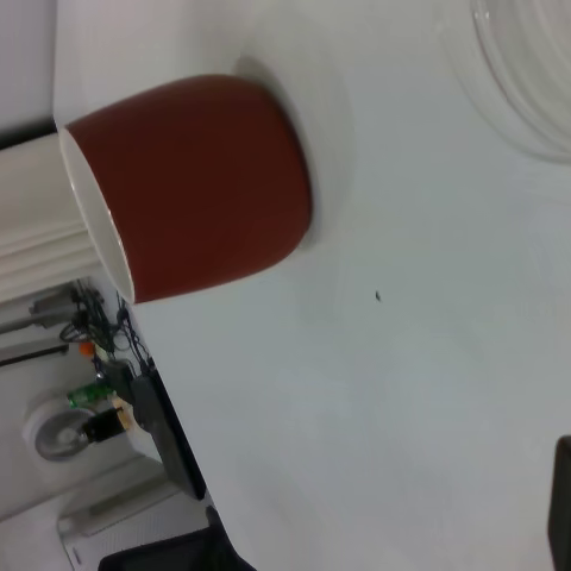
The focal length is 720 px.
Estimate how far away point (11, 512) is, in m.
3.11
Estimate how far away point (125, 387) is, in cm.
200.3
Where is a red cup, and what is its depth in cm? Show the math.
Location: (189, 177)
Edges: (159, 87), (224, 282)
Apparent size = sqrt((224 - 159)**2 + (282 - 87)**2) = 206 px
True size ~ 9.0 cm
Depth = focal length * true size / apparent size = 720 * 9.0 / 206 = 31.5 cm
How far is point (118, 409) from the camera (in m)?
2.45
